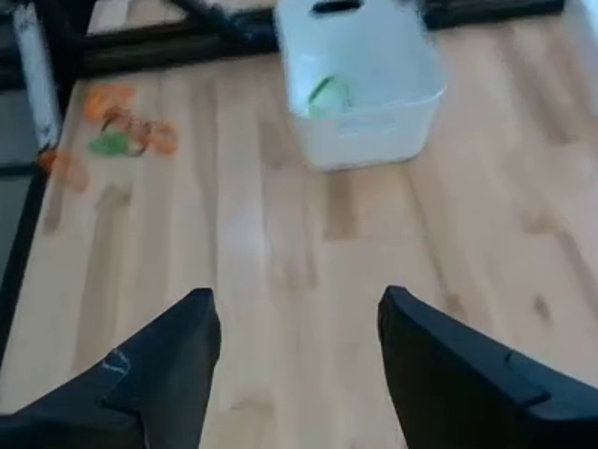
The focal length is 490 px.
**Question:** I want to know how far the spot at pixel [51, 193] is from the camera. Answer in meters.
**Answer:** 0.502

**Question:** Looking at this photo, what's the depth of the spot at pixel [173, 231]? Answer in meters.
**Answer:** 0.464

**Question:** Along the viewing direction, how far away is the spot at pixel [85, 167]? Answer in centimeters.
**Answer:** 52.1

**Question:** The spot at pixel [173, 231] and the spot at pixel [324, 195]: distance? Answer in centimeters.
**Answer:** 14.9

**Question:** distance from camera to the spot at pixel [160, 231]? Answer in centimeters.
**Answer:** 46.5

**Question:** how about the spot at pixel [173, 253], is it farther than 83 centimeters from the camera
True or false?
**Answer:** false

